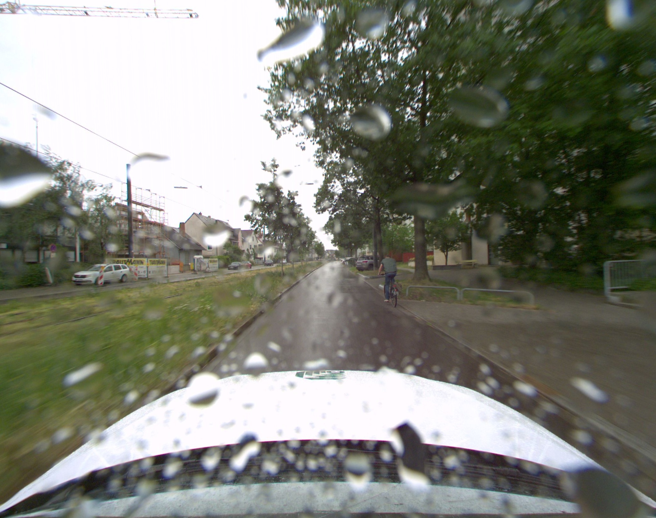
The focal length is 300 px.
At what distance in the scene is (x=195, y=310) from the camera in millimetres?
6089

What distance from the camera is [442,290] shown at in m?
11.6

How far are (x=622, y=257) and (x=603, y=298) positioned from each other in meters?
2.07

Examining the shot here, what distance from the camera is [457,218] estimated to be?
88.7 feet

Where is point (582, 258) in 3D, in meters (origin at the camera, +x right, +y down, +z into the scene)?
(9.05, -0.03, 11.12)

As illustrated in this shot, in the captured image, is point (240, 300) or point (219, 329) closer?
point (219, 329)

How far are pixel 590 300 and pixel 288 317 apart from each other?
9210mm

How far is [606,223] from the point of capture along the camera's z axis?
10007mm

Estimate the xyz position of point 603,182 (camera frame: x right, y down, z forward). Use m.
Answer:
(9.19, -2.54, 10.47)

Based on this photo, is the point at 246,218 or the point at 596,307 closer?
the point at 596,307

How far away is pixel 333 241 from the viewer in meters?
74.0

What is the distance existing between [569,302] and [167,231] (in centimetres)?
5454

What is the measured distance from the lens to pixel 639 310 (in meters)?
7.94

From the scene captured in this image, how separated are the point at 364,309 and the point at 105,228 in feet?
85.4

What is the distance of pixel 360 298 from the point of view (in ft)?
37.8

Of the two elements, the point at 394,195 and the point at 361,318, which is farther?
the point at 394,195

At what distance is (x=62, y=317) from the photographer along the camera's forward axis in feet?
27.1

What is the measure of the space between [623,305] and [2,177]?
30.9 meters

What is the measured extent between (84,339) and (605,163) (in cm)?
1554

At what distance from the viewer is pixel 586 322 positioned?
6.72 metres

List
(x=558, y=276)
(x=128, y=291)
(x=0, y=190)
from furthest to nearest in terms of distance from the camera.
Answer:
(x=0, y=190) > (x=128, y=291) > (x=558, y=276)

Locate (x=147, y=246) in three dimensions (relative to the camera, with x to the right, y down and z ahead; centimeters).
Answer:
(-2526, -171, 4088)

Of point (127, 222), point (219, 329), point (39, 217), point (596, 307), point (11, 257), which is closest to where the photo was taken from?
point (219, 329)
